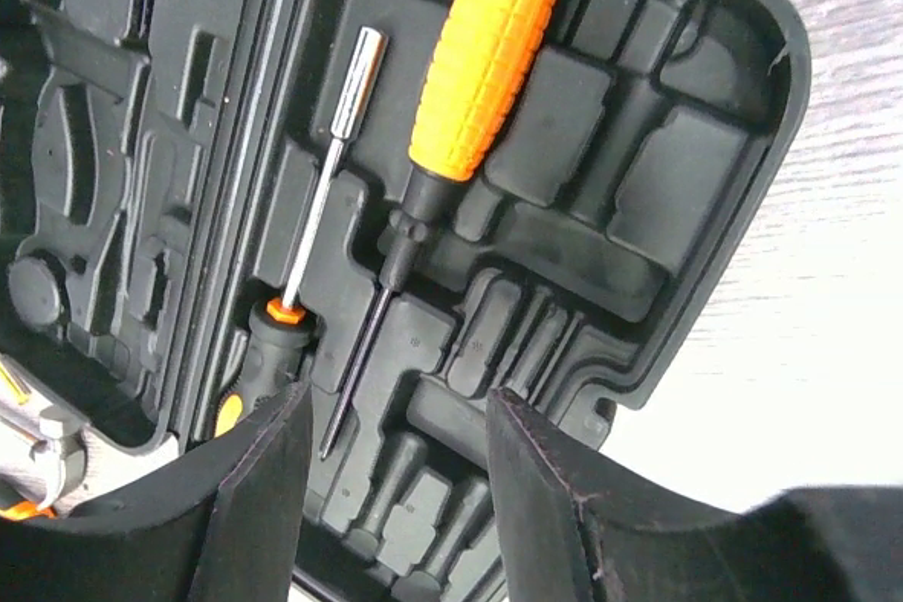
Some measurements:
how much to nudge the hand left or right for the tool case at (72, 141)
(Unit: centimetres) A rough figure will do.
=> I'd say 14 centimetres to the left.
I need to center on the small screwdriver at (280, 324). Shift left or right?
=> It's left for the small screwdriver at (280, 324).
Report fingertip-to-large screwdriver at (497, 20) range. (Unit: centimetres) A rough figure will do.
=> Close to 10 centimetres.
